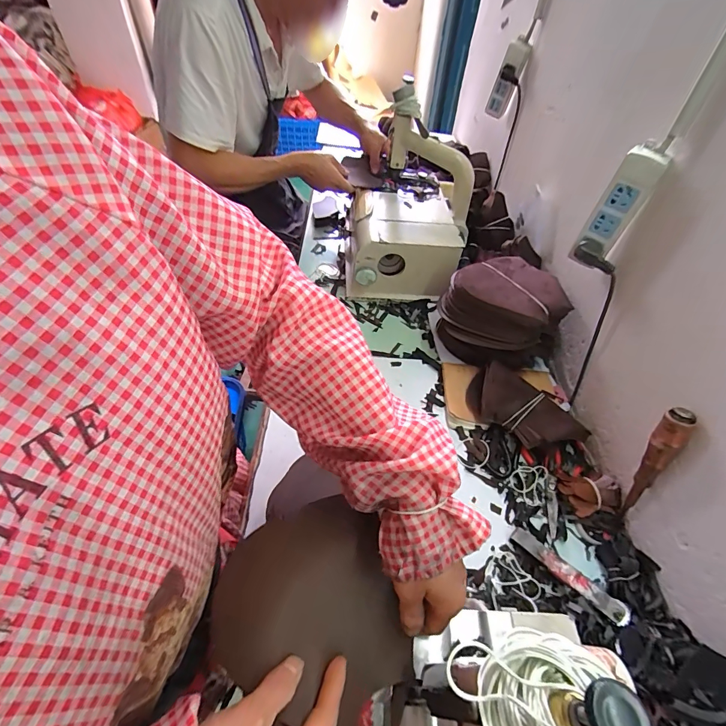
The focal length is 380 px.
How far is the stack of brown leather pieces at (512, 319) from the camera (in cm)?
75.0
